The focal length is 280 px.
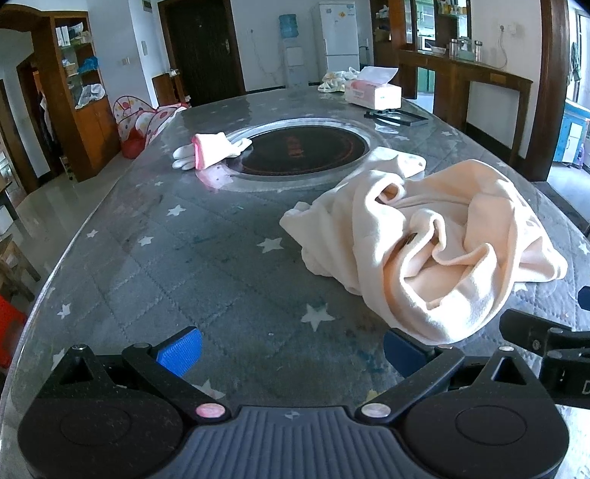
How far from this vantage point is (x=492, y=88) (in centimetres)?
167.8

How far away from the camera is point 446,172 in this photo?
0.895 ft

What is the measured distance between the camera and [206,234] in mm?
287

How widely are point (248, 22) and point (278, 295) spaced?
4.493m

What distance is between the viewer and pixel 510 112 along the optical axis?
5.178 feet

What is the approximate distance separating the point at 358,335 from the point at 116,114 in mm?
3946

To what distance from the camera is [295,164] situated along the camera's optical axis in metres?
0.403

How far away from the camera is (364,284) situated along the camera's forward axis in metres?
0.173

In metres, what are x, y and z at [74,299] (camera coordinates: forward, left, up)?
(0.233, 0.239, -0.060)

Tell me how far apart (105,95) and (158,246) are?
12.420ft

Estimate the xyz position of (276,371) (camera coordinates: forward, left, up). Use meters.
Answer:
(0.165, 0.012, -0.083)

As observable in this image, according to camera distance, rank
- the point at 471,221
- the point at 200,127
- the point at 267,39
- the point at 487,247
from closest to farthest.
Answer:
the point at 487,247, the point at 471,221, the point at 200,127, the point at 267,39

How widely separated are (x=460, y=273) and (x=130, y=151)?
3.417 meters

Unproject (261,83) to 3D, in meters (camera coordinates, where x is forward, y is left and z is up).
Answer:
(3.857, 0.502, 2.401)

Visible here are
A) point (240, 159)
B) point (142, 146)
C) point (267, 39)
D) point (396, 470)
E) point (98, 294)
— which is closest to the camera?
point (396, 470)

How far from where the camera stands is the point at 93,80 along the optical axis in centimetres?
249.8

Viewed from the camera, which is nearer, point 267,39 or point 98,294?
point 98,294

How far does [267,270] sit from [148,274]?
121 millimetres

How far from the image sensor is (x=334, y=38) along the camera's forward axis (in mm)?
3119

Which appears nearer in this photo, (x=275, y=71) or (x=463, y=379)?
(x=463, y=379)

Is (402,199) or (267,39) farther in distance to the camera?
(267,39)

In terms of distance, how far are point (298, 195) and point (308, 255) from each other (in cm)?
12.0

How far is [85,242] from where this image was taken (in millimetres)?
315
